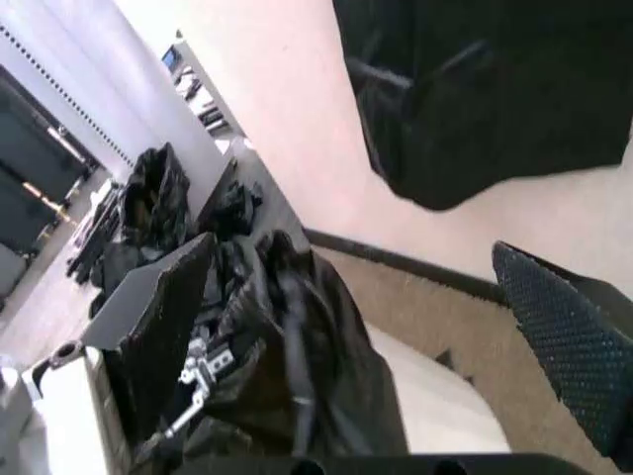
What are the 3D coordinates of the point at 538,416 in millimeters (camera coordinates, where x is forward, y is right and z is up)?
(548, 389, -230)

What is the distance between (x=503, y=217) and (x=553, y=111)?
0.697 feet

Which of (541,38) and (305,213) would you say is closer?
(541,38)

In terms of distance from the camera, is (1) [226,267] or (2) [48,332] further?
(2) [48,332]

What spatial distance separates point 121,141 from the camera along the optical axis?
1.141 meters

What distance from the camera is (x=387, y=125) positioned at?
36.8cm

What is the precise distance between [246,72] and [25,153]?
3.015m

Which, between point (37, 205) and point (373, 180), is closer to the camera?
point (373, 180)

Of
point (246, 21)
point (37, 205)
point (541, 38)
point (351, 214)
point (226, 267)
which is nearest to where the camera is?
point (541, 38)

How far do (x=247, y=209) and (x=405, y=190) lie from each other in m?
0.851

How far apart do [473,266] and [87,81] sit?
121.1cm

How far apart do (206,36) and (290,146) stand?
23.8cm

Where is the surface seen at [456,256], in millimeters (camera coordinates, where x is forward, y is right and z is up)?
(649, 290, -28)

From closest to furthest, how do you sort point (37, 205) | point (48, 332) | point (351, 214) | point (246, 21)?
point (246, 21) < point (351, 214) < point (48, 332) < point (37, 205)

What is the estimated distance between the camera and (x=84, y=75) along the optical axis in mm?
1030

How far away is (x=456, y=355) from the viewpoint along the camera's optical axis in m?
0.658

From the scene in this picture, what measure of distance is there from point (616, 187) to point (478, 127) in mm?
187

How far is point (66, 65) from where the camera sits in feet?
3.270

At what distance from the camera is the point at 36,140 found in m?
2.667

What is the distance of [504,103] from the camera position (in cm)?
31.6

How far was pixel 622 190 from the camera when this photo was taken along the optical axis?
36.5 centimetres

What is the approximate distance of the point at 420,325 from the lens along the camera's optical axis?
72.5 centimetres

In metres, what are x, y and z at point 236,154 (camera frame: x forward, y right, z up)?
(1.566, -0.375, 0.306)
